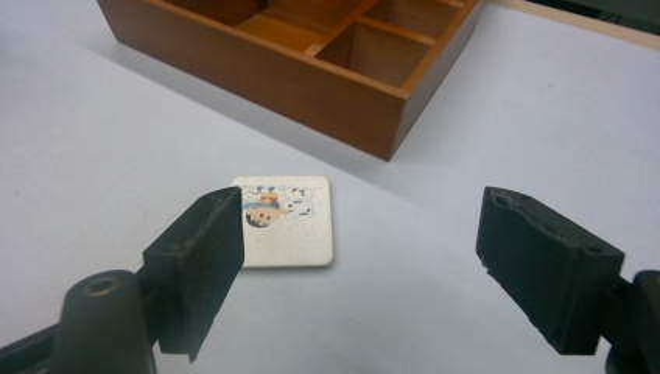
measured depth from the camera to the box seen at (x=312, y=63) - 8 inches
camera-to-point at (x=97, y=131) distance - 9 inches
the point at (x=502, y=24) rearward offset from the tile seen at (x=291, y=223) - 6 inches
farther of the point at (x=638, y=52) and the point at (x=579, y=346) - The point at (x=638, y=52)
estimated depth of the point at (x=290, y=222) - 7 inches
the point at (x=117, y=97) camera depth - 10 inches
